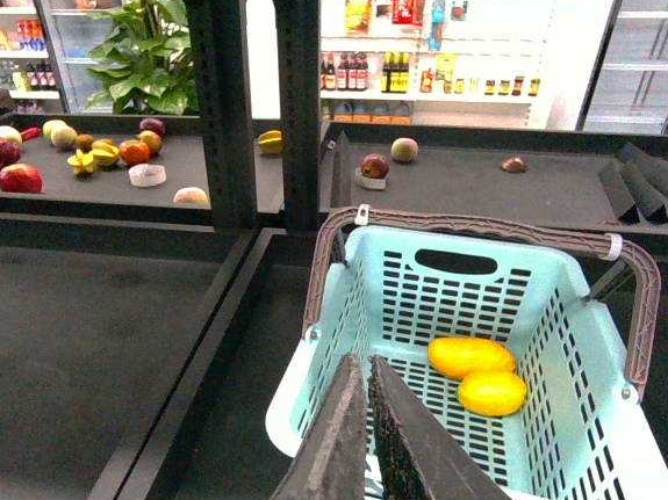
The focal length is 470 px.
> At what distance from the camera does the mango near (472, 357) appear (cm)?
62.3 centimetres
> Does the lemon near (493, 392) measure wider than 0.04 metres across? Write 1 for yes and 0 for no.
1
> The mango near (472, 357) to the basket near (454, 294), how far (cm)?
9.0 centimetres
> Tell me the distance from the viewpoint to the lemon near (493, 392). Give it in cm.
58.1 centimetres
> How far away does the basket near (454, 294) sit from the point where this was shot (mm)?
648 millimetres
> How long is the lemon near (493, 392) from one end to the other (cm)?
8.4 centimetres
